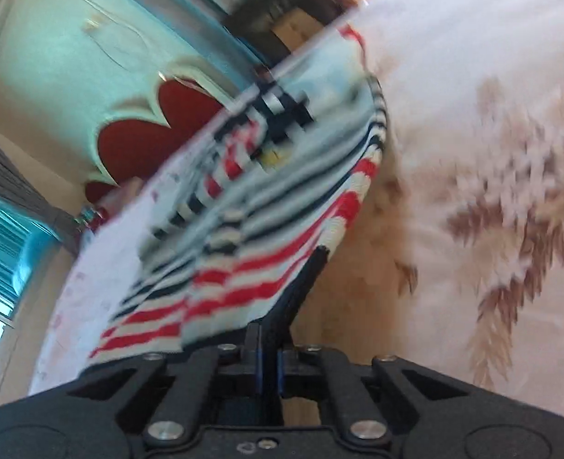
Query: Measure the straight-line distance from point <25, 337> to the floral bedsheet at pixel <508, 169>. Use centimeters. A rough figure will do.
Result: The segment joining point <25, 337> and the floral bedsheet at pixel <508, 169> has a length of 239 cm.
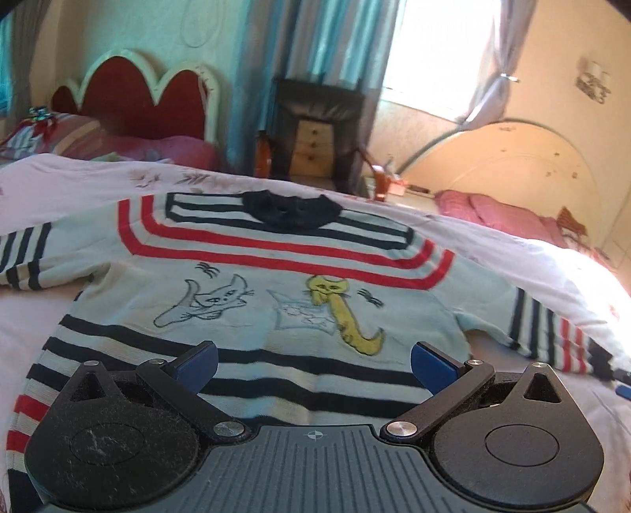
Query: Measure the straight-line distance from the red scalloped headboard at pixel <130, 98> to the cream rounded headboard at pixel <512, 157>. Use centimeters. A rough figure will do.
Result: The segment joining the red scalloped headboard at pixel <130, 98> and the cream rounded headboard at pixel <512, 157> has a length of 239 cm.
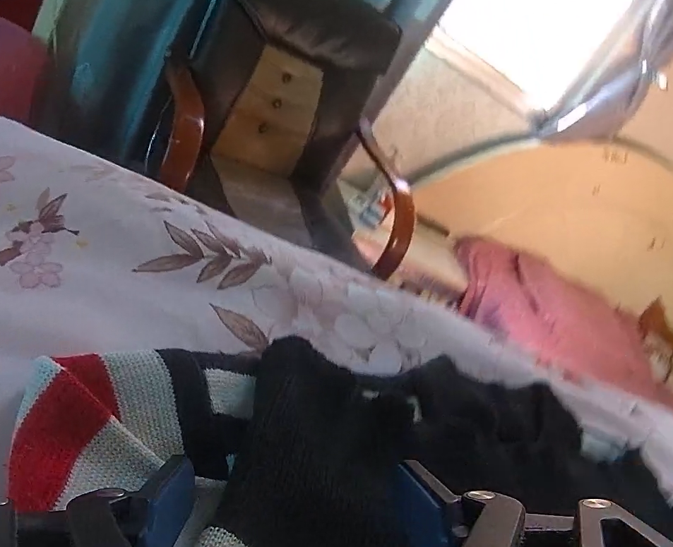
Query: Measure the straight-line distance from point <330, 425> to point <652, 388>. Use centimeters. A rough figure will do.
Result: The segment joining point <330, 425> and point <652, 388> has a length of 209 cm.
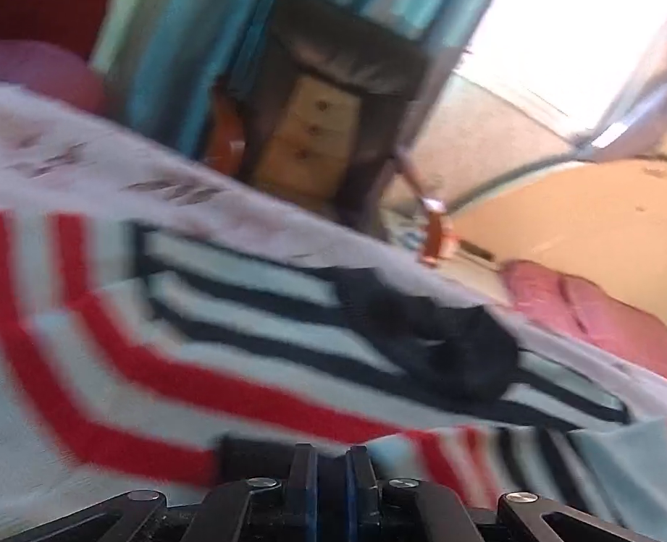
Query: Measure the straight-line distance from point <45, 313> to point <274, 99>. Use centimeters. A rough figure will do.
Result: The segment joining point <45, 313> and point <274, 99> has a length of 109 cm.
